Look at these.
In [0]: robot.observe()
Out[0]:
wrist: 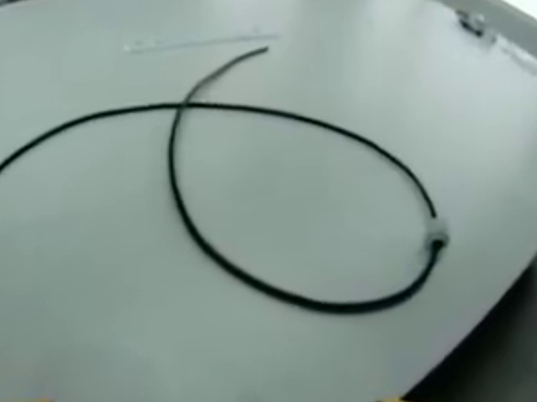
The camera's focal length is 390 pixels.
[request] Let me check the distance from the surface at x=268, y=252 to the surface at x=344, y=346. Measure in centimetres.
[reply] About 9.5 cm.
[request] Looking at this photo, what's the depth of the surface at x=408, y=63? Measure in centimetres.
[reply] Approximately 75.1 cm.
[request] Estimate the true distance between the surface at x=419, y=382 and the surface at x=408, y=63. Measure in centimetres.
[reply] About 69.1 cm apart.
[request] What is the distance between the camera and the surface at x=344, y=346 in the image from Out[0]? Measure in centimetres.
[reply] Roughly 24.9 cm from the viewpoint.
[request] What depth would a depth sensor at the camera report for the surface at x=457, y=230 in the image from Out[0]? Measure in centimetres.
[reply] About 36.6 cm.
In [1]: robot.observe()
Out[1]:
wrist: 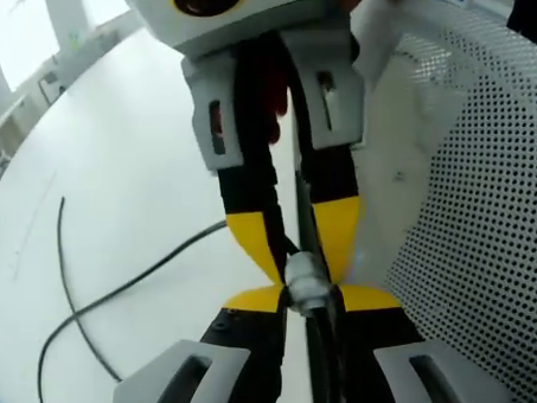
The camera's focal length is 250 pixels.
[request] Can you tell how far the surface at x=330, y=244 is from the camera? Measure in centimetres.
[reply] Roughly 11.0 cm from the viewpoint.
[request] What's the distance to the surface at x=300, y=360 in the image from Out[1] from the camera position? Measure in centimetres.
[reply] The depth is 19.4 cm.
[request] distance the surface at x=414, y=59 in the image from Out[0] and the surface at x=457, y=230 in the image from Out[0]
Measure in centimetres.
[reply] Approximately 55.8 cm.
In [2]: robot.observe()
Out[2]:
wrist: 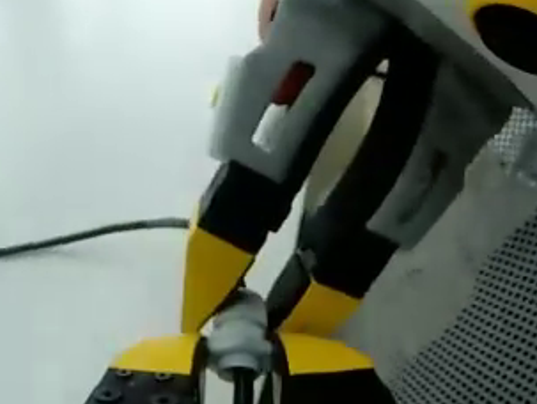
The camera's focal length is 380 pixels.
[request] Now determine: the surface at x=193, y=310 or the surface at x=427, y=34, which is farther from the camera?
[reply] It would be the surface at x=193, y=310.
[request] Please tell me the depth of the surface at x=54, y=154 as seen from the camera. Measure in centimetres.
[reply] Close to 30.9 cm.
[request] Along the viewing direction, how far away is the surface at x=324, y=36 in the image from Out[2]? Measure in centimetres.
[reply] 9.4 cm or so.
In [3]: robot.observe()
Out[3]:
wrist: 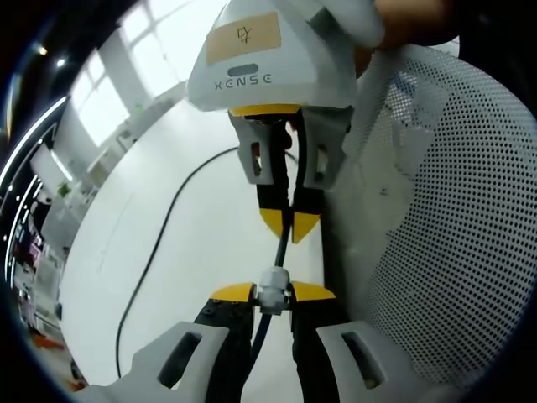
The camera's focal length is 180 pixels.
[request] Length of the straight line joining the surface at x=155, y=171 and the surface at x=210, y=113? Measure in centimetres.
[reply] 39.1 cm or so.
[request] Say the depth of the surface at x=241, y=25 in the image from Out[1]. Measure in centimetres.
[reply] Estimated at 8.0 cm.
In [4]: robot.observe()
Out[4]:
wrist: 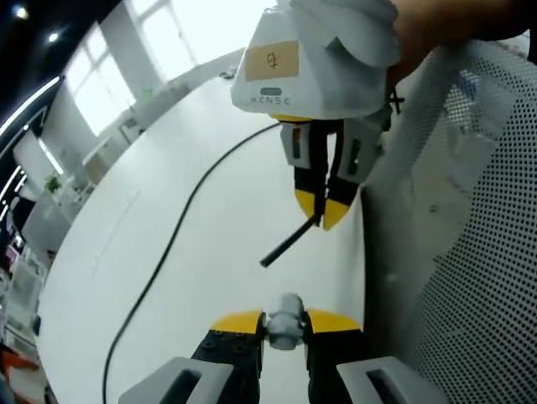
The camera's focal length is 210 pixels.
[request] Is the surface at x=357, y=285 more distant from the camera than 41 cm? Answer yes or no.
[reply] no
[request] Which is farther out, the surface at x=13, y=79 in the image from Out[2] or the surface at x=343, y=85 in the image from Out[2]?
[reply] The more distant is the surface at x=13, y=79 in the image from Out[2].
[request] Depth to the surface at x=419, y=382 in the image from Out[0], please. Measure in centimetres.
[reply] The depth is 23.7 cm.
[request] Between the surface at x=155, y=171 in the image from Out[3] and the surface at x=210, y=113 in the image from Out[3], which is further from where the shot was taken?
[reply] The surface at x=210, y=113 in the image from Out[3].
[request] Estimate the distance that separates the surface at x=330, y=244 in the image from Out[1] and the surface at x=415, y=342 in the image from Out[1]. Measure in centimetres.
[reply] Looks like 5.9 cm.
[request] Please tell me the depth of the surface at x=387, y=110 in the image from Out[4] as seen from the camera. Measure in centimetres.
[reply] Roughly 10.3 cm.
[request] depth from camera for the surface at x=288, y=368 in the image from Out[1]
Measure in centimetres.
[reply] I'd say 19.1 cm.
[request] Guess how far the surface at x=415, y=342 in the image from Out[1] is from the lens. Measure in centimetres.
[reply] The camera is 5.9 cm from the surface at x=415, y=342 in the image from Out[1].
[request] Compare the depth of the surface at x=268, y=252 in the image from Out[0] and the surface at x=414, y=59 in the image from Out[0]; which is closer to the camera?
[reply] The surface at x=268, y=252 in the image from Out[0] is closest.
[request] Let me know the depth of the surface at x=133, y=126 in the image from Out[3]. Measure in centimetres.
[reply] Somewhere near 102.7 cm.
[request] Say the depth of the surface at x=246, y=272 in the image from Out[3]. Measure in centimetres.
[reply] Looks like 22.3 cm.
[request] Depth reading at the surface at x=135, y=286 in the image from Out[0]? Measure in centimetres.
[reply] About 25.4 cm.
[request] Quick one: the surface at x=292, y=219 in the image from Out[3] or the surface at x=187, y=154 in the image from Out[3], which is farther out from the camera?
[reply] The surface at x=187, y=154 in the image from Out[3] is the farther one.
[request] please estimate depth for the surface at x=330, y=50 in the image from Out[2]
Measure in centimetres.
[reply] The camera is 9.6 cm from the surface at x=330, y=50 in the image from Out[2].
